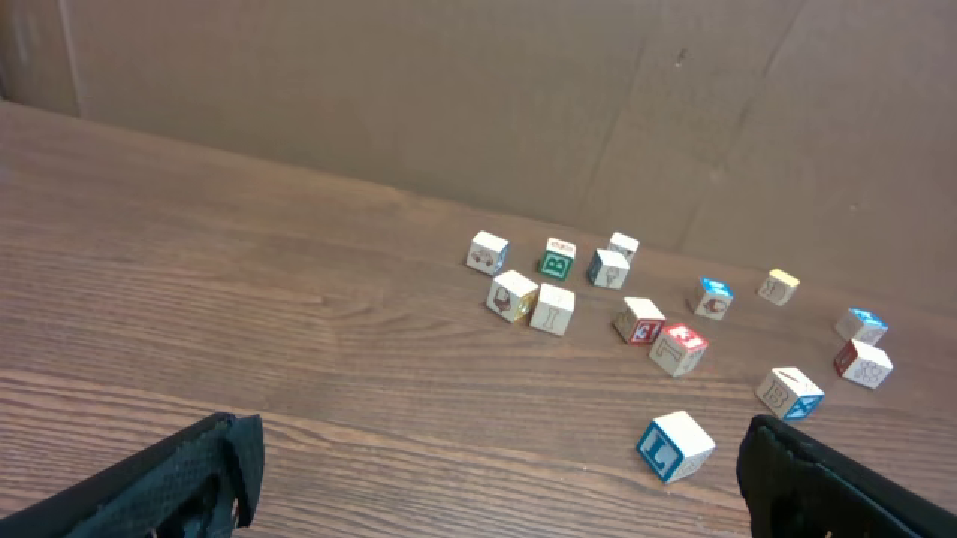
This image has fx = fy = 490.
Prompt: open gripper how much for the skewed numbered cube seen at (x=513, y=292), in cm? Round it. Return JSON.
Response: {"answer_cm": 4}

